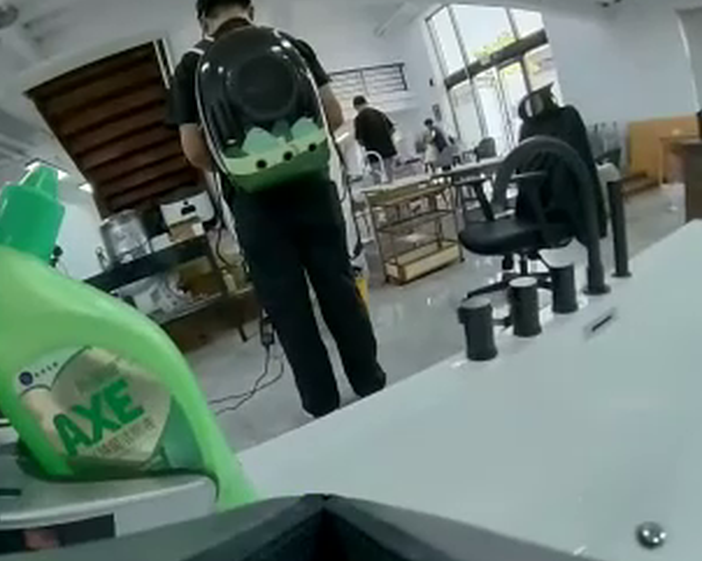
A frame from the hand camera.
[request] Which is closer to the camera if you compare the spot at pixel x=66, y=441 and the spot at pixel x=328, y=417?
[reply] The spot at pixel x=66, y=441
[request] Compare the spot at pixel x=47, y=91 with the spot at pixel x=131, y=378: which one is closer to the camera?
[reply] The spot at pixel x=131, y=378
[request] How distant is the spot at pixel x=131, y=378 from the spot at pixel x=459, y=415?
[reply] 37.4 centimetres
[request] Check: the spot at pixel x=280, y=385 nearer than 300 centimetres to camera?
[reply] Yes
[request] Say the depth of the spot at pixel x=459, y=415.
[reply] 39.9 centimetres
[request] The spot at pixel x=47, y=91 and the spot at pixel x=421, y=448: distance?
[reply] 394.1 centimetres
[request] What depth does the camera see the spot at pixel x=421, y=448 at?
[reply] 36.4 centimetres
